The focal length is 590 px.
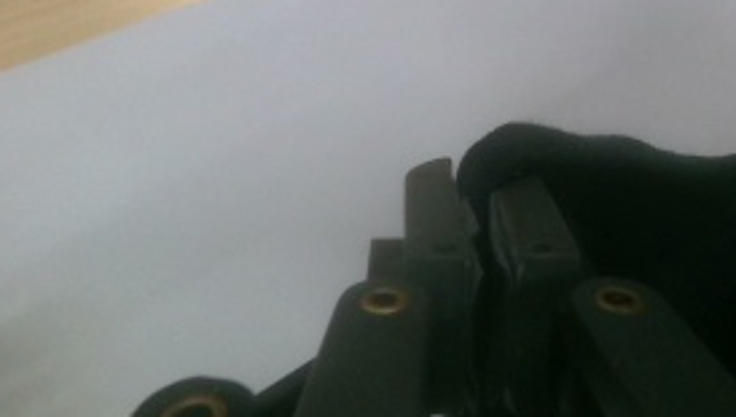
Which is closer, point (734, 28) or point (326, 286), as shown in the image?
point (326, 286)

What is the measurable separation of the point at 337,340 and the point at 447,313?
1.9cm

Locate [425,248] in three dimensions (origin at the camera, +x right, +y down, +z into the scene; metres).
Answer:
(0.008, 0.006, 0.081)

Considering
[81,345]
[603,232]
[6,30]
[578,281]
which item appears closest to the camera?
[578,281]

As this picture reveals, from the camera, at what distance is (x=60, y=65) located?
0.32 meters

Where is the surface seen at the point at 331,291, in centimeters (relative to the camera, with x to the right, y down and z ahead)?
(-1.6, 3.8, 27.0)

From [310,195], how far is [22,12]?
221 millimetres

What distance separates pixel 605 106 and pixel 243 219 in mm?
210

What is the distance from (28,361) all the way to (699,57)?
0.39m

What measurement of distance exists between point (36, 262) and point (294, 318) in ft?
0.38

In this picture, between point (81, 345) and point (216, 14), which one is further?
point (216, 14)

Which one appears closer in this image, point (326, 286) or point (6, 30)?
point (326, 286)

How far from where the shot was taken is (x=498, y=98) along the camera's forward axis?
12.69 inches

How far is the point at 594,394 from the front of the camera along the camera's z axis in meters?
0.06

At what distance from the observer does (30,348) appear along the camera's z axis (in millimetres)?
255

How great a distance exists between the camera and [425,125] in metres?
0.31

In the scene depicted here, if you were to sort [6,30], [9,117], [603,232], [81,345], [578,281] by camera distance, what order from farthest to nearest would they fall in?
[6,30], [9,117], [81,345], [603,232], [578,281]

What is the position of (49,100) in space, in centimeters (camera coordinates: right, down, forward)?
(-16.2, -5.5, 30.7)

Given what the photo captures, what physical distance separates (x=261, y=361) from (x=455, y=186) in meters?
0.18

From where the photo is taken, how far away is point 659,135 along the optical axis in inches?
12.49

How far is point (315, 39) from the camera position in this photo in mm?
334

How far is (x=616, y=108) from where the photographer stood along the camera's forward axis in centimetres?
32.4

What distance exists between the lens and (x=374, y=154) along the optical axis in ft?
0.99
